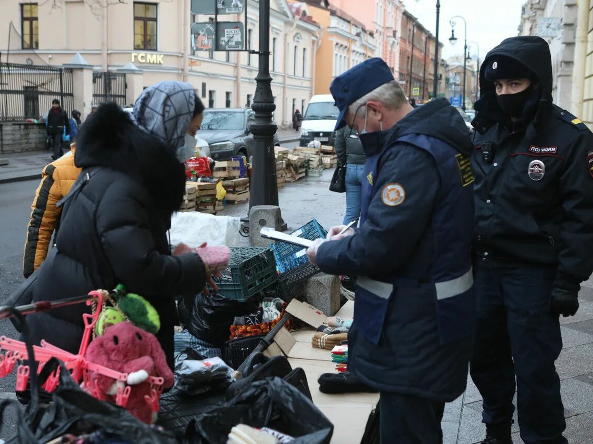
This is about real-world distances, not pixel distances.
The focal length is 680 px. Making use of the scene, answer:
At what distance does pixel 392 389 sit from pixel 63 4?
33682mm

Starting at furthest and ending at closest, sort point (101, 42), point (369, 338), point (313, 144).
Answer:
point (101, 42) > point (313, 144) > point (369, 338)

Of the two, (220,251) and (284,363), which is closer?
(220,251)

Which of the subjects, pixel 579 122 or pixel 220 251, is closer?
pixel 220 251

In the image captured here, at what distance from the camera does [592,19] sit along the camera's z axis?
1630 centimetres

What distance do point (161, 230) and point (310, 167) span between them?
658 inches

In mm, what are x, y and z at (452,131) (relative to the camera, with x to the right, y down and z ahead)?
(575, -336, 2527)

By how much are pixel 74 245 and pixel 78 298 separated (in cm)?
19

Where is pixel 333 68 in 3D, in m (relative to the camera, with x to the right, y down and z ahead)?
(3.15, -13.05, 58.25)

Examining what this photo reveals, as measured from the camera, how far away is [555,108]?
327 centimetres

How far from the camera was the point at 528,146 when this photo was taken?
10.6 ft

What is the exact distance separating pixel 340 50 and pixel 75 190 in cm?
5990

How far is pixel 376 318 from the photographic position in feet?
8.28

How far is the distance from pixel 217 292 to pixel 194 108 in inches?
90.4

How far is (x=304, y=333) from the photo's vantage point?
5000 mm

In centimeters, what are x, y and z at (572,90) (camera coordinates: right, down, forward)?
(727, -347, 1798)

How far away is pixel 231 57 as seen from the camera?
130 feet

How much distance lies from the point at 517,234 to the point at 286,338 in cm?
192

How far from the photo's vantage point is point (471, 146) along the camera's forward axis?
2603 mm

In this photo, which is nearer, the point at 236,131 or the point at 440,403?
the point at 440,403

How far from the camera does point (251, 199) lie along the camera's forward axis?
10.2 m

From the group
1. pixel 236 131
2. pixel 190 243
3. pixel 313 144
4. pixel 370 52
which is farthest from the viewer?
pixel 370 52

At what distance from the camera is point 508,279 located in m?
3.30
